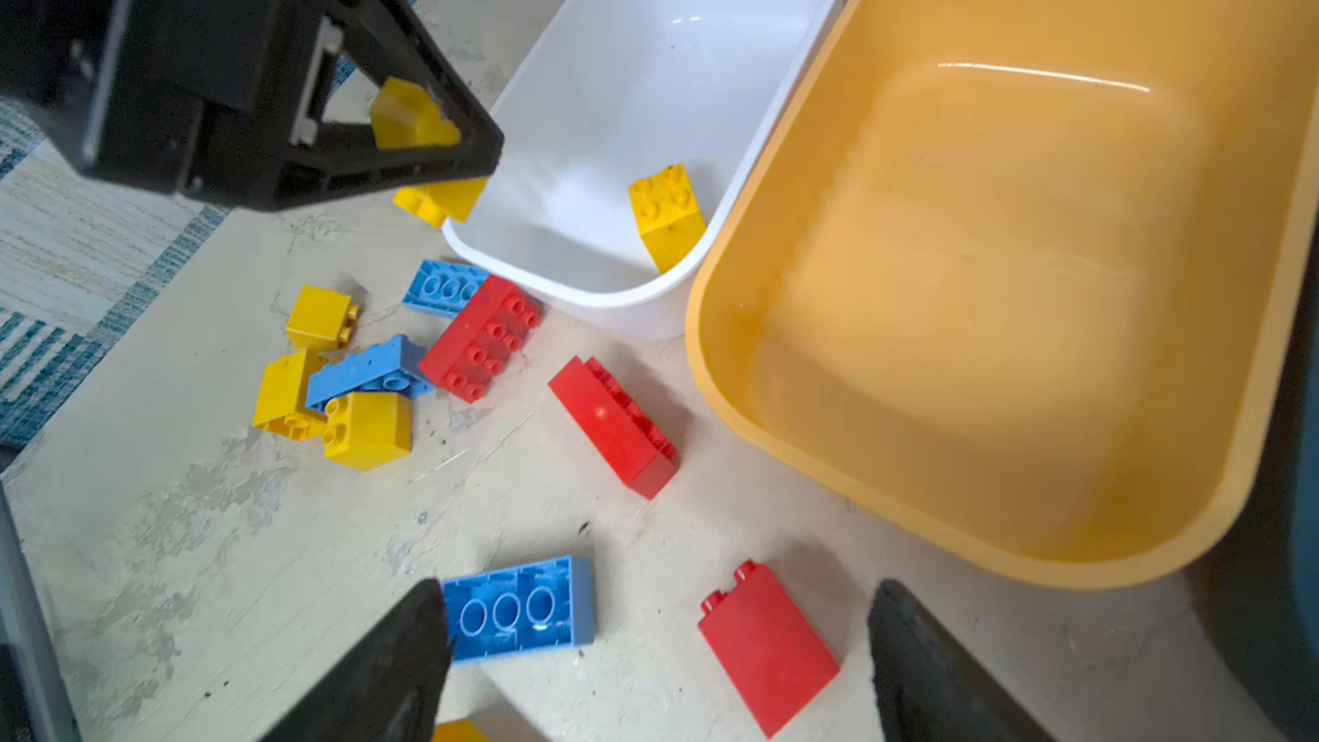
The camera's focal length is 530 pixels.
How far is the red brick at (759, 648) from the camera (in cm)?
18.0
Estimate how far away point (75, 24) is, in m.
0.10
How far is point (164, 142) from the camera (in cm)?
9.9
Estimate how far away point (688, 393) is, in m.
0.27
